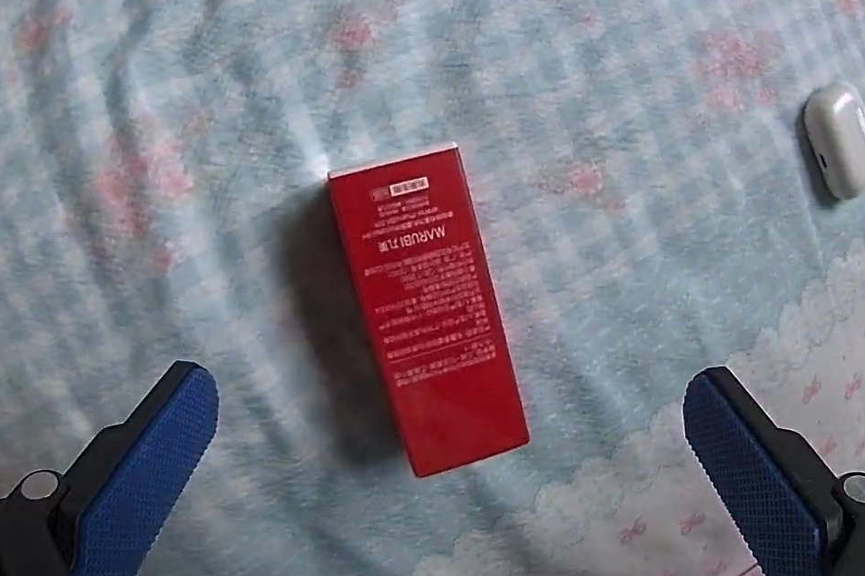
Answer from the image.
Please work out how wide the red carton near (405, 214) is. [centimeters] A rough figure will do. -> 4 cm
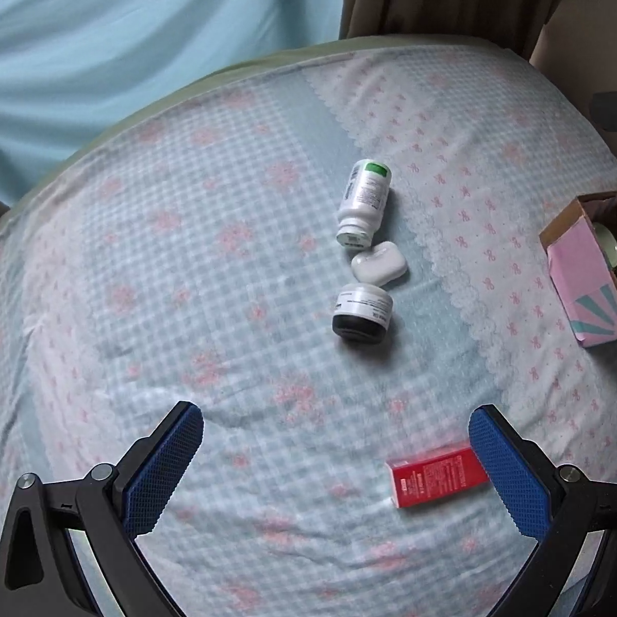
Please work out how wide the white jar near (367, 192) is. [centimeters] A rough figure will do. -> 5 cm
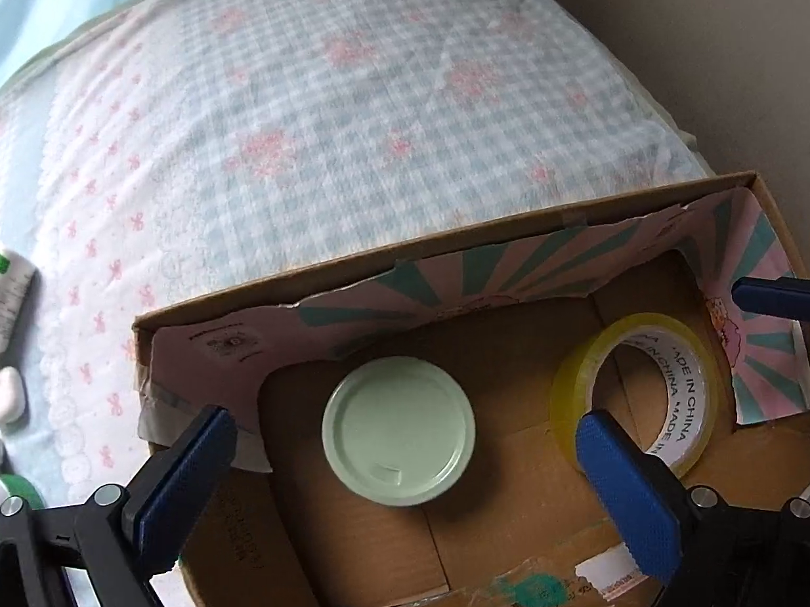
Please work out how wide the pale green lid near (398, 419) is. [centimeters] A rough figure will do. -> 7 cm
